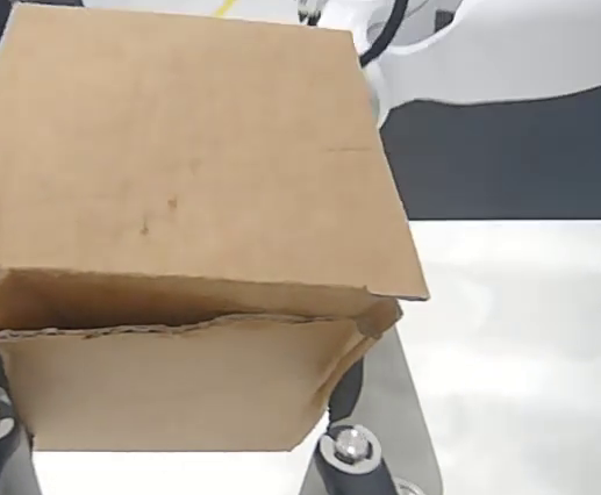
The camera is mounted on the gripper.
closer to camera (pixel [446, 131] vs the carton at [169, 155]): the carton at [169, 155]
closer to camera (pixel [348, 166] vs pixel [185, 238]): pixel [185, 238]
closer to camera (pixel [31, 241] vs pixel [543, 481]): pixel [31, 241]
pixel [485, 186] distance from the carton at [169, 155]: 1.278 meters
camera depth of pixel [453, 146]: 1.274 meters
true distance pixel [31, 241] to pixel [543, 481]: 0.462 meters
